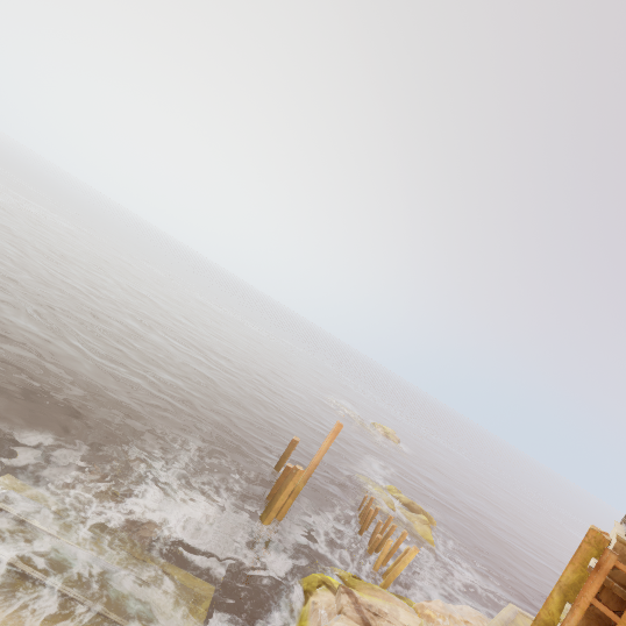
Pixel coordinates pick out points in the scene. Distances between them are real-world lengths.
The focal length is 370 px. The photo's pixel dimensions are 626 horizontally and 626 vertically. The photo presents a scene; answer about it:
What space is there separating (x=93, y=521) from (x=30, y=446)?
185 inches

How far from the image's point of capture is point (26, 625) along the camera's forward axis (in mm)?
7763

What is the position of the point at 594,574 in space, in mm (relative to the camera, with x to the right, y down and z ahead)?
(5914, 5518, 7184)

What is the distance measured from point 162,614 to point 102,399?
43.4 ft

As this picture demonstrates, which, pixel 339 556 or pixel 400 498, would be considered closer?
pixel 339 556

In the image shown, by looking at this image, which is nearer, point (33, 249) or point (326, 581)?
point (326, 581)

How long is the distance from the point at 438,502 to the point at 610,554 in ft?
113

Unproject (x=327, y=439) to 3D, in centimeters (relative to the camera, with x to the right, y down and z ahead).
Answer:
(70, 582, 1661)

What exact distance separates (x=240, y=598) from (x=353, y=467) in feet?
71.0

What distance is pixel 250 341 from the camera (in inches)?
2734

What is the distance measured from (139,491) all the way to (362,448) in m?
30.6

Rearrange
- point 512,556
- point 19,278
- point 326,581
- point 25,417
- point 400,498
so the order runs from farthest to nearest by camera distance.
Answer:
point 512,556 > point 19,278 > point 400,498 > point 25,417 > point 326,581

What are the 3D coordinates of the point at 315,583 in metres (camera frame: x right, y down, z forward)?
(0.13, 9.73, 12.81)

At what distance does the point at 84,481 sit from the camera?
42.2ft

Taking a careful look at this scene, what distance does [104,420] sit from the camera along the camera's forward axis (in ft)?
60.1

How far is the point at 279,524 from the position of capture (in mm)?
17881

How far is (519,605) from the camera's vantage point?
24.0m

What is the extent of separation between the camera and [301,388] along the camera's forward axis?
54592mm

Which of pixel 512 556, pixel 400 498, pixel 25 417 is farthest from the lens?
pixel 512 556

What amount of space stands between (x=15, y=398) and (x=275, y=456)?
48.7 feet

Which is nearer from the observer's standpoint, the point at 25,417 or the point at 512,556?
the point at 25,417

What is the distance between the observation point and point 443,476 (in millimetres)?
51761

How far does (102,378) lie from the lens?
22496mm
